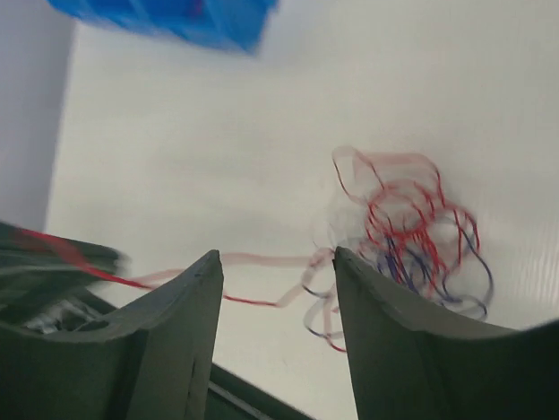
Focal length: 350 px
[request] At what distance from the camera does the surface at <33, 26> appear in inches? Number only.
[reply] 26.9
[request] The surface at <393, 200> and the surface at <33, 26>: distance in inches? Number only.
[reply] 30.3
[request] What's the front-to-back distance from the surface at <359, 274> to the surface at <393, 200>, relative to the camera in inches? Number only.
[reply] 8.3
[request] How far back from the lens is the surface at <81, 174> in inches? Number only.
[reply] 25.3
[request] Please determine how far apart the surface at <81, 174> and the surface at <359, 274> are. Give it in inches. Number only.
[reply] 26.2
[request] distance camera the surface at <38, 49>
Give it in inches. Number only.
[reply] 27.3
